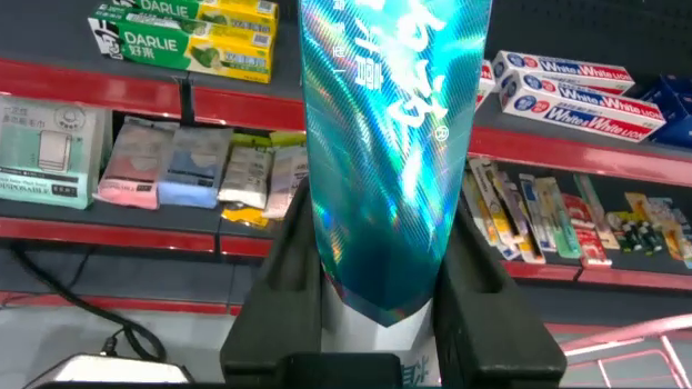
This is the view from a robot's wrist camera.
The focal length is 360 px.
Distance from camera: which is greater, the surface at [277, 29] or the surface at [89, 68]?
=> surface at [277, 29]
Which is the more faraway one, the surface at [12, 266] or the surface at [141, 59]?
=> surface at [12, 266]
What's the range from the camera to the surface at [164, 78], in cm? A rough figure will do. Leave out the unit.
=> 41
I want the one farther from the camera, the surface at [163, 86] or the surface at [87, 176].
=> surface at [87, 176]
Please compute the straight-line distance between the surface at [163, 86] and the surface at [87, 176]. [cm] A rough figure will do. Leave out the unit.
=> 45
